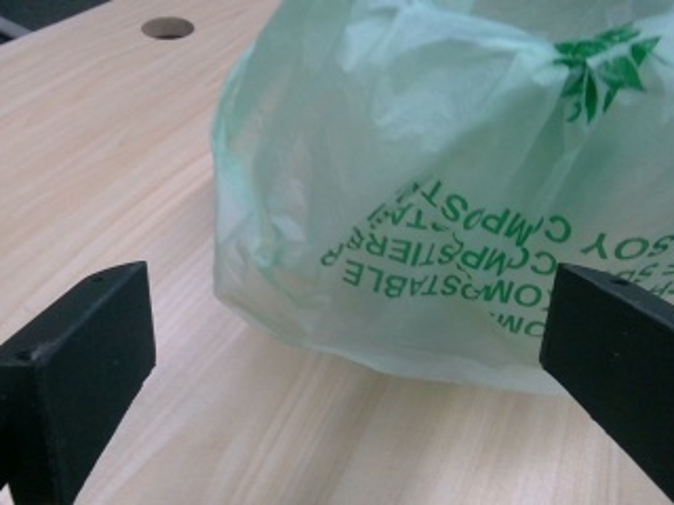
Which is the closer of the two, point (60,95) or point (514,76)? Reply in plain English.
Point (514,76), it seems.
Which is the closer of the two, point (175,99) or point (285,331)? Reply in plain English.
Point (285,331), it seems.
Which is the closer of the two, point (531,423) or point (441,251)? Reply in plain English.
Point (441,251), it seems.
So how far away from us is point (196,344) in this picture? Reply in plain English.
Around 0.222 meters.
